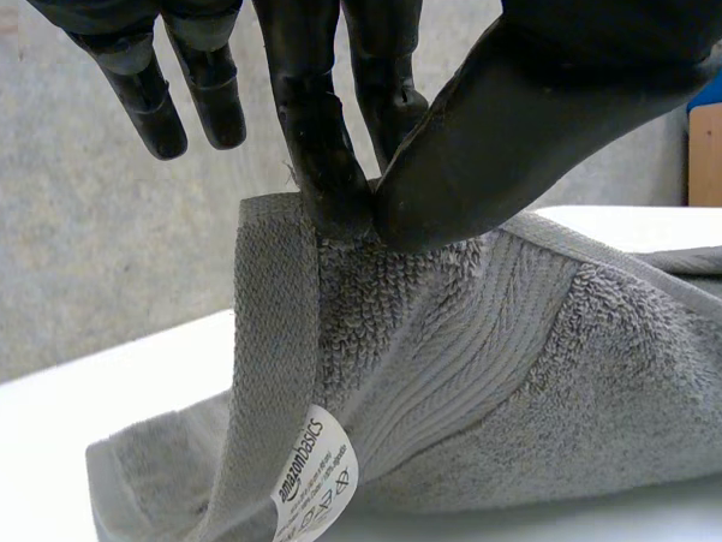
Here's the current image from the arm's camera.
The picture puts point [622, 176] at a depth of 1.187 meters.
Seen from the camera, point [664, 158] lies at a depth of 1.272 meters.
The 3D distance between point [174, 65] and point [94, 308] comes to 0.346 meters.
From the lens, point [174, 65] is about 0.643 meters away.
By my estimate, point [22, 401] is 0.509 meters from the camera.
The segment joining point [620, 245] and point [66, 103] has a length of 0.741 meters.
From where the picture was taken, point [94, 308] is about 0.633 meters away.
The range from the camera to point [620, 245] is 0.635 meters.
